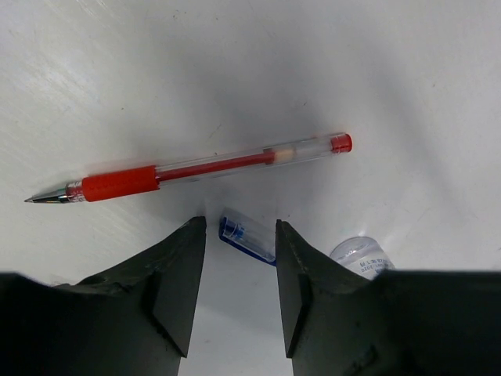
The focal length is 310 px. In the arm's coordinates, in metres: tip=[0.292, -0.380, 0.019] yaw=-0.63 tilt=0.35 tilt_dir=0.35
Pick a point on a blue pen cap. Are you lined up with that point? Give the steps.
Blue pen cap: pixel (240, 231)
Where the gripper would land: (237, 222)
Error right in the picture ≈ 0.001 m
Error up in the picture ≈ -0.004 m
Picture right, in the arm's axes = (cos(yaw), sin(yaw)) = (cos(-0.63), sin(-0.63)) = (0.808, -0.589)
Picture up, in the arm's axes = (-sin(yaw), cos(yaw)) = (0.589, 0.808)
Move = error right * picture right + error up * picture up = 0.001 * (0.808, -0.589) + (-0.004) * (0.589, 0.808) = (-0.002, -0.004) m
Target = tip + move = (0.292, -0.380) + (-0.002, -0.004) = (0.290, -0.384) m
Distance to move = sqrt((-0.002)^2 + (-0.004)^2) = 0.004 m
Lined up (within 0.02 m)? 0.004 < 0.02, so yes
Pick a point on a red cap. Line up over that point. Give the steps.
Red cap: pixel (341, 142)
Where the gripper would land: (237, 222)
Error right in the picture ≈ 0.046 m
Error up in the picture ≈ 0.040 m
Picture right, in the arm's axes = (cos(yaw), sin(yaw)) = (cos(-0.63), sin(-0.63)) = (0.808, -0.589)
Picture up, in the arm's axes = (-sin(yaw), cos(yaw)) = (0.589, 0.808)
Move = error right * picture right + error up * picture up = 0.046 * (0.808, -0.589) + 0.040 * (0.589, 0.808) = (0.061, 0.005) m
Target = tip + move = (0.292, -0.380) + (0.061, 0.005) = (0.353, -0.375) m
Distance to move = sqrt(0.061^2 + 0.005^2) = 0.061 m
Lined up to begin with (within 0.02 m)? 0.061 >= 0.02, so no
